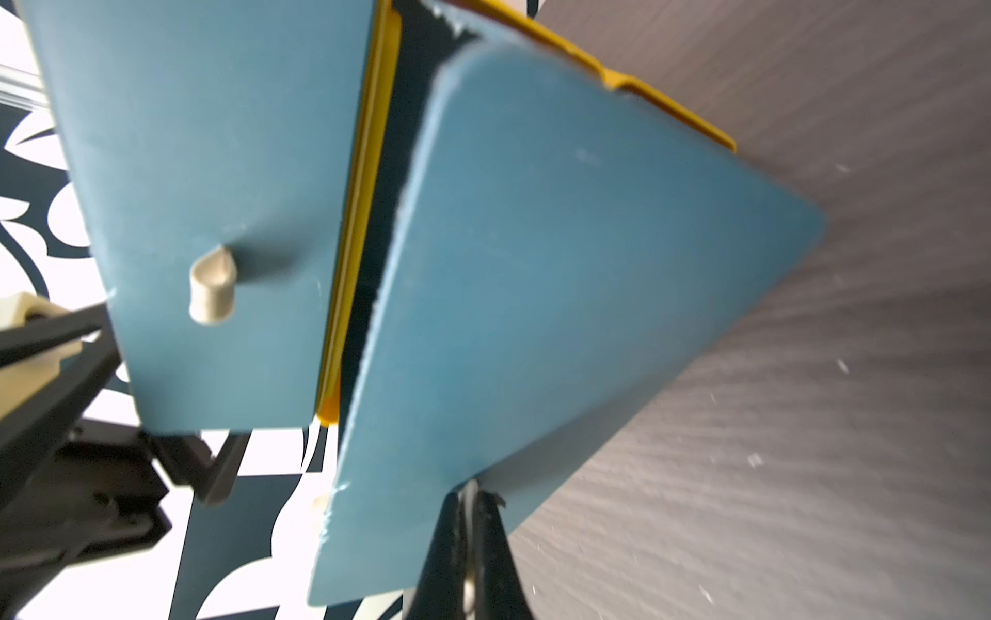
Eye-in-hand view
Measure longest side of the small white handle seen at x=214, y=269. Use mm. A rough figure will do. The longest side of the small white handle seen at x=214, y=269 is approximately 22 millimeters.
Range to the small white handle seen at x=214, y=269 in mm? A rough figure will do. The distance from the camera to the small white handle seen at x=214, y=269 is 108 millimeters.
